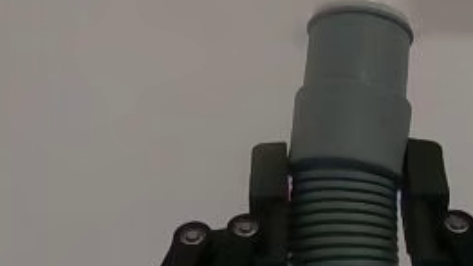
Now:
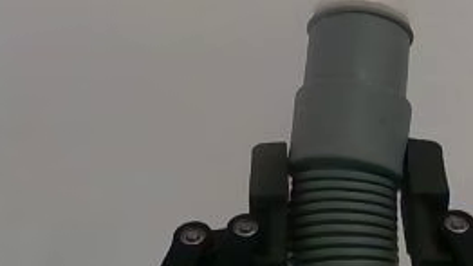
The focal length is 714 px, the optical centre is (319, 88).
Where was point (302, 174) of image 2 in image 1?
on the gripper
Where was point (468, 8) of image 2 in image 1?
out of view
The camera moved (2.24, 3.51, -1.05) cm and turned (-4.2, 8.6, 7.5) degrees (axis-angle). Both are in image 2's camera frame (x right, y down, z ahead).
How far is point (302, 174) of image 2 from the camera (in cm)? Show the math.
Match in image 1: it moves with the camera, so can't triangulate
Estimated depth ≈ 16.0 cm
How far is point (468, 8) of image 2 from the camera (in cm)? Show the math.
Match in image 1: out of view, so can't triangulate
Estimated depth ≈ 30.2 cm
